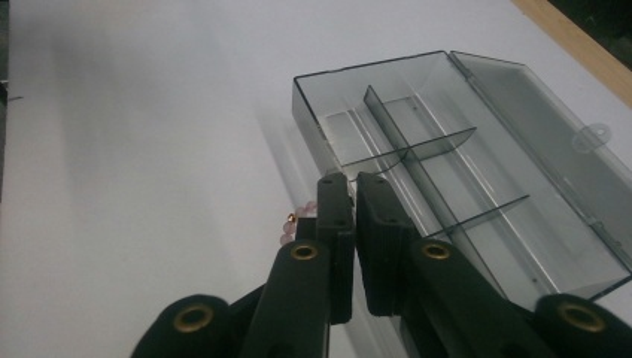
Please tell me the depth of the point at <196, 143> as seen from the camera. (Unit: inches) No need to be exact. approx. 9 inches
I'm trying to figure out if the point at <564, 48> or the point at <127, 246> is closer to the camera. Which? the point at <127, 246>
Give me the range from the camera to the point at <570, 218>. (Unit: inches) No need to be exact. approx. 7 inches
